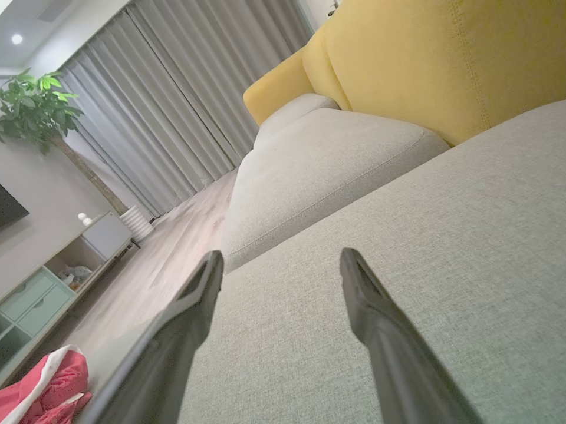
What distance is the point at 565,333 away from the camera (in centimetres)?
15.4

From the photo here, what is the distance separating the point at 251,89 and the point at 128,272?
1996 millimetres

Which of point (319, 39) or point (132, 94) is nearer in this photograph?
point (319, 39)

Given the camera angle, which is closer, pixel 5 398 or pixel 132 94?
pixel 5 398

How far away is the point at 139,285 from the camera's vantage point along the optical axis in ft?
6.520

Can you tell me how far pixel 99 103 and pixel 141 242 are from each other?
1.752m

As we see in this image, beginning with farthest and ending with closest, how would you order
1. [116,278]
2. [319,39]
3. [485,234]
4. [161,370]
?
[116,278]
[319,39]
[485,234]
[161,370]

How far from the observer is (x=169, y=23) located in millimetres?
3216

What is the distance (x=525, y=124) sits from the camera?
14.77 inches

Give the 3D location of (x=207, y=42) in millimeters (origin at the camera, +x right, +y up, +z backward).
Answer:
(-823, 1848, -3287)

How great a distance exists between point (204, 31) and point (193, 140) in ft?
3.852

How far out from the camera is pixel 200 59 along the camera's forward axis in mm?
3345

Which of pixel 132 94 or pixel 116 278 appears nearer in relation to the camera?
pixel 116 278

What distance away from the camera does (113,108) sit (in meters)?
3.503

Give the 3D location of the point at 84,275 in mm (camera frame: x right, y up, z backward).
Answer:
(-1739, -557, -2448)

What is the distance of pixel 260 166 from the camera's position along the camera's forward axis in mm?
1045

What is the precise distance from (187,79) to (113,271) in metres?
2.274

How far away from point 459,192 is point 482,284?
0.439ft

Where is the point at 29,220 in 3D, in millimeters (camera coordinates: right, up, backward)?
(-2208, -71, -2445)

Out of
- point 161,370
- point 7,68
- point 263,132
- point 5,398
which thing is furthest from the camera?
point 7,68

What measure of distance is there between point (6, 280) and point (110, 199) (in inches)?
52.21

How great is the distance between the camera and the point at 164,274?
1.889m

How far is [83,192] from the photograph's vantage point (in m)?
3.140
